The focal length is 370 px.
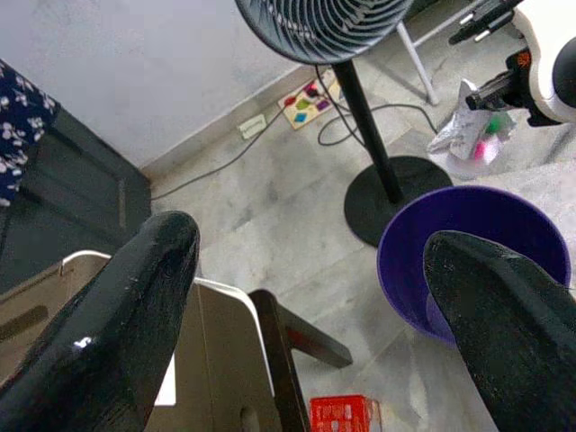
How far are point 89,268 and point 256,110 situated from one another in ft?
3.894

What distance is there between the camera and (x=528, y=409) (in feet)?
0.210

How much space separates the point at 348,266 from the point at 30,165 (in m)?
0.860

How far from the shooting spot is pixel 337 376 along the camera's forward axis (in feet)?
2.723

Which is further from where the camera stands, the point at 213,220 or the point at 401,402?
the point at 213,220

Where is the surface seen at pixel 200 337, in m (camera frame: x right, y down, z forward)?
(-0.081, 0.109, 0.331)

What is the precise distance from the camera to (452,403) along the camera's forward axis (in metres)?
0.719

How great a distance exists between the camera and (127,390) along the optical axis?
6.3 cm

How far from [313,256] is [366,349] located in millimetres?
279

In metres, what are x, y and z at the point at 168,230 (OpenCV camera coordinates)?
(-0.028, 0.003, 0.085)

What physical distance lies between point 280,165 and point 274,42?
2.454ft

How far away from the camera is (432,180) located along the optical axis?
0.935m

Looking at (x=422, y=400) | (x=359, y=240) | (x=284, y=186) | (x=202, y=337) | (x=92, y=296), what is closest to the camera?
(x=92, y=296)

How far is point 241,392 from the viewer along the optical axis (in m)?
0.336

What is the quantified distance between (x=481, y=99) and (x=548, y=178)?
73.1 centimetres

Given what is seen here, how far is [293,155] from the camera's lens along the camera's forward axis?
121.4cm

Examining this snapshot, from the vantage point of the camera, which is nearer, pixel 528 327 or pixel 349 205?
pixel 528 327

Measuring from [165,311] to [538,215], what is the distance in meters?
0.621

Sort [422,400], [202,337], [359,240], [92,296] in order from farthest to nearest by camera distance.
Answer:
[359,240] → [422,400] → [202,337] → [92,296]

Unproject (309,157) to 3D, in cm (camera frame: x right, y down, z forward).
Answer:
(6.1, -19.0, 117.8)

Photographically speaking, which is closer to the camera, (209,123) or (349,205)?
(349,205)

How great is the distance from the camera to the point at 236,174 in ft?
4.242

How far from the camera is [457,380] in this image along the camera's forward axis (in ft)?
2.405
